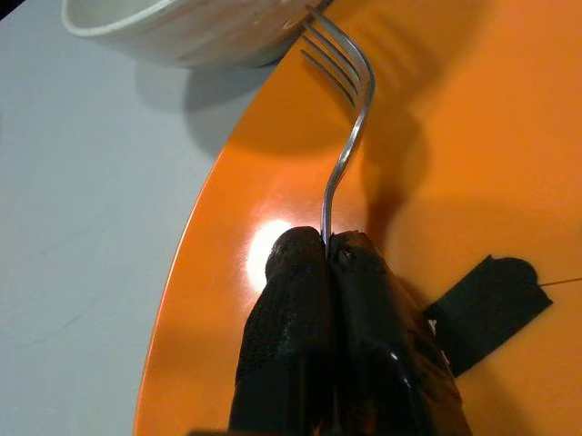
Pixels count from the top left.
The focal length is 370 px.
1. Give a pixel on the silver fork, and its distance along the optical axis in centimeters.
(352, 139), 10.5 cm
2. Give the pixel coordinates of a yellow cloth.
I can't answer that: there isn't a yellow cloth in the photo.
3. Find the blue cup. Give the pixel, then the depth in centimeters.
I don't see a blue cup.
